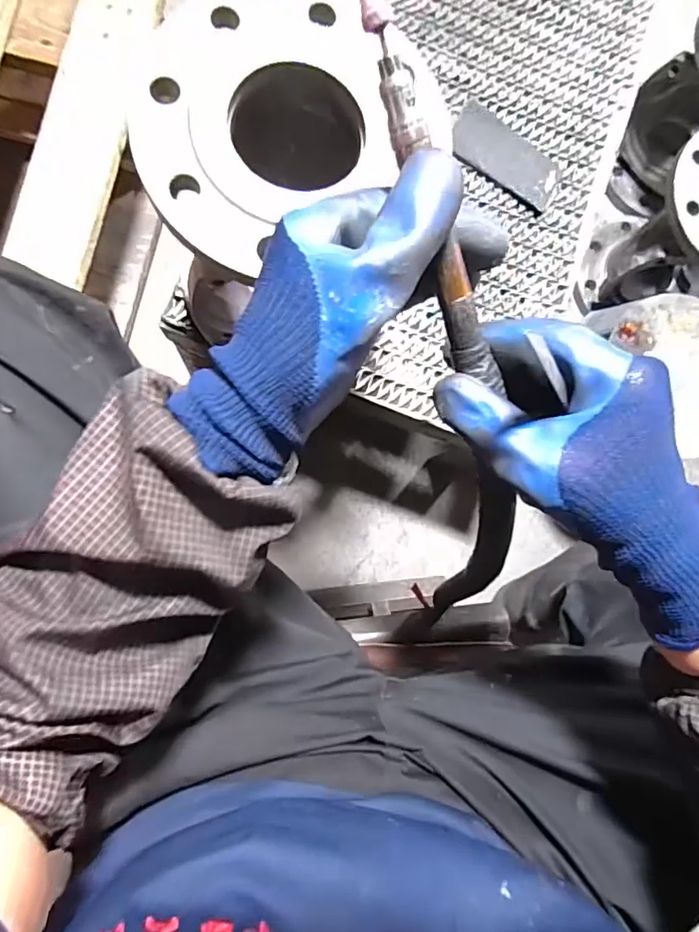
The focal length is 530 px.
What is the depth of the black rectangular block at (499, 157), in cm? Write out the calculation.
Opposite edges: (455, 122), (555, 192)
Real size: about 13.9 cm
Size in pixels = sqrt((555 - 455)^2 + (192 - 122)^2) = 122 px
Depth = focal length * real size / size in pixels = 530 * 13.9 / 122 = 60.4 cm
